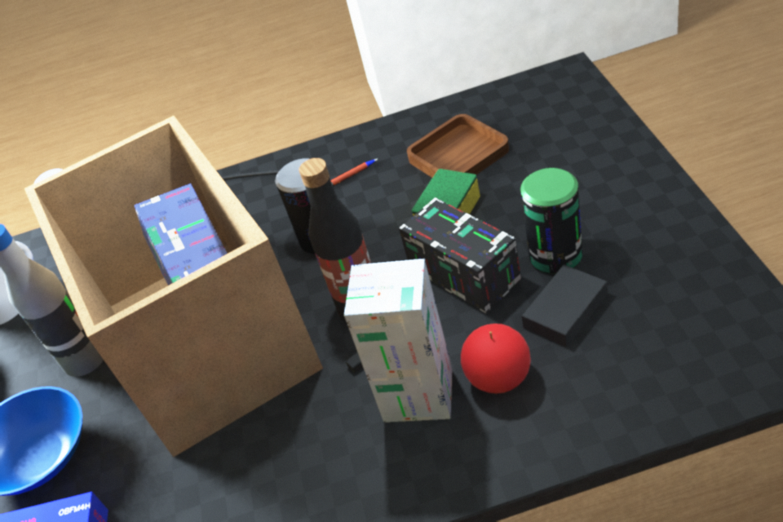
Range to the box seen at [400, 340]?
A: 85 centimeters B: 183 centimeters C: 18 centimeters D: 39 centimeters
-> A
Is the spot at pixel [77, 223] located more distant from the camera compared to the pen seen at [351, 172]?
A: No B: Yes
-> A
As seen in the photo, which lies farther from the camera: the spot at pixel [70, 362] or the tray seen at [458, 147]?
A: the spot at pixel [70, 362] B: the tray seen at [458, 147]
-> B
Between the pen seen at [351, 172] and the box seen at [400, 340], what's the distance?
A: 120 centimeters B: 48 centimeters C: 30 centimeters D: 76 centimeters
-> B
